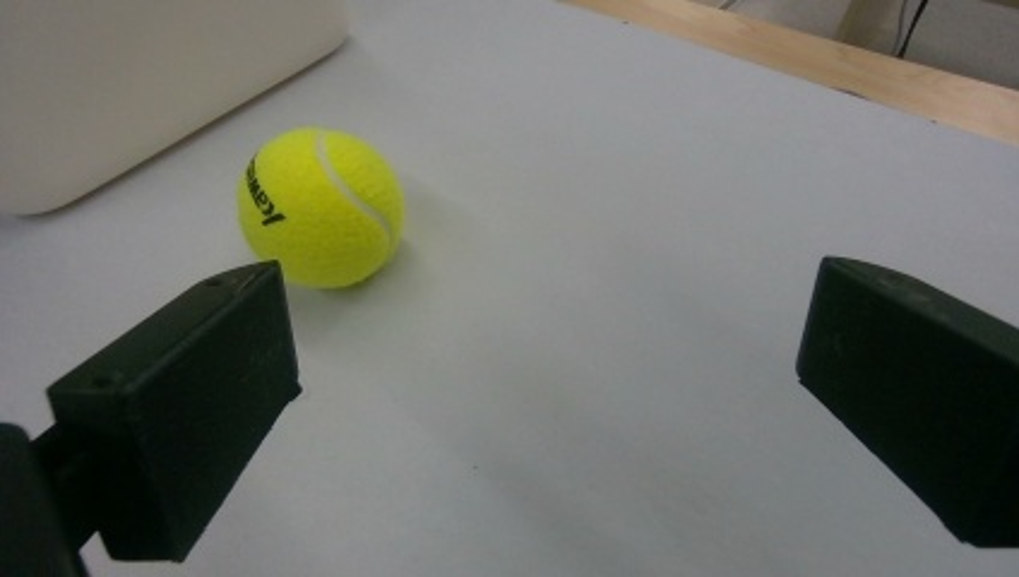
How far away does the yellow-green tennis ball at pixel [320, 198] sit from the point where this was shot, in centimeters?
about 19.1 centimeters
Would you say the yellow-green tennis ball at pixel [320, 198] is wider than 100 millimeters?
no
